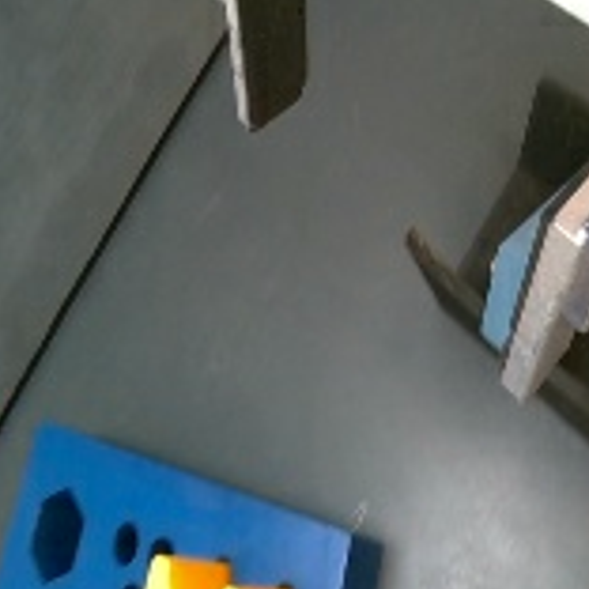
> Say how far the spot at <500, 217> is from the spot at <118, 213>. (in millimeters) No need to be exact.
Somewhere around 301 millimeters.
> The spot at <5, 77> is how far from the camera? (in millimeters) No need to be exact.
Depth: 453 millimeters.
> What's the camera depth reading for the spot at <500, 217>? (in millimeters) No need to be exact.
Roughly 334 millimeters.
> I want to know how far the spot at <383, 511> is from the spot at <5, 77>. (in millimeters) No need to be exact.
It comes to 356 millimeters.
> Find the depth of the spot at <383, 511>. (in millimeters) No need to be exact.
About 328 millimeters.
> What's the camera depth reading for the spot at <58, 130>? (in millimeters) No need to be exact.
Close to 465 millimeters.
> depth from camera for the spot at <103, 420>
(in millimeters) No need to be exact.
Looks like 442 millimeters.
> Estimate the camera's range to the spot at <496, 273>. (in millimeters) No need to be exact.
I'd estimate 243 millimeters.
